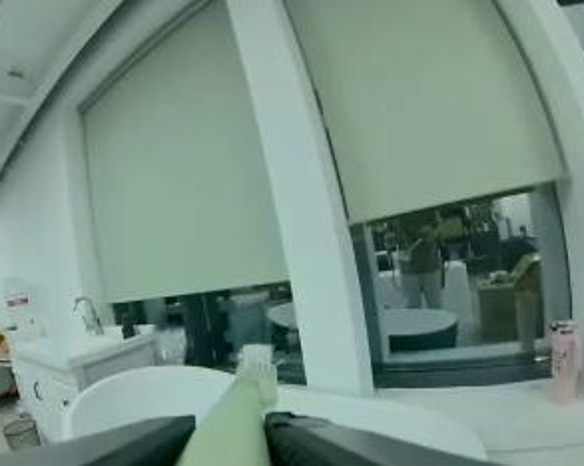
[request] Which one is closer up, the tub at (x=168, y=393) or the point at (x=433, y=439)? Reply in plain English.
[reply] Measured from the camera, the closer of the tub at (x=168, y=393) and the point at (x=433, y=439) is the point at (x=433, y=439).
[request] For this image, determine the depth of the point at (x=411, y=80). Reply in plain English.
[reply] From where the picture was taken, the point at (x=411, y=80) is about 104.3 cm away.
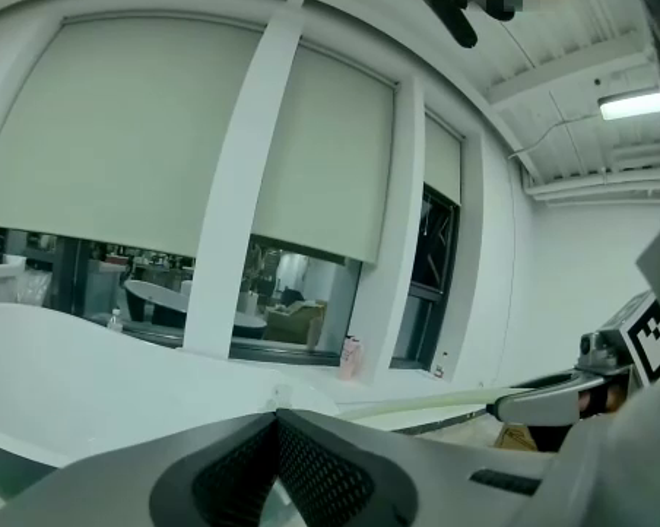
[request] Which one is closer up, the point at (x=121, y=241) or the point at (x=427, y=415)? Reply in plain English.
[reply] Measured from the camera, the closer of the point at (x=121, y=241) and the point at (x=427, y=415) is the point at (x=121, y=241).
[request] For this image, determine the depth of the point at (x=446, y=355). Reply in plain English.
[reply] From where the picture was taken, the point at (x=446, y=355) is about 156.6 cm away.
